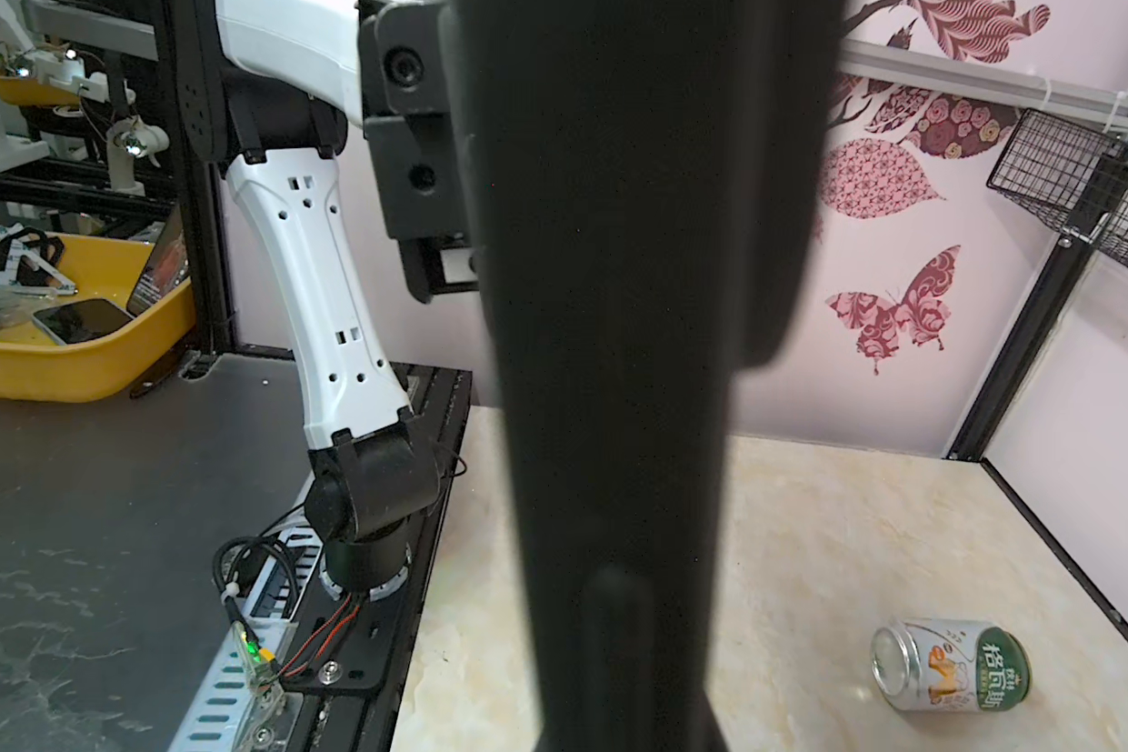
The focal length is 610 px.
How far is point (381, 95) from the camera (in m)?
0.13
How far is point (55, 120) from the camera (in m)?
1.01
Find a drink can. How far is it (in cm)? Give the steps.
Position in the image: (941, 664)
Edges: (871, 663), (1029, 665)
Apparent span = √((1029 − 871)² + (665 − 663)²) = 158 px
Physical span ≈ 12.5 cm
Distance from the camera = focal length × physical span / apparent span = 610 × 12.5 / 158 = 48.3 cm
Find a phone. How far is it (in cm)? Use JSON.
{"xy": [93, 318], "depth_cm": 71.6}
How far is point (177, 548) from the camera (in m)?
0.50
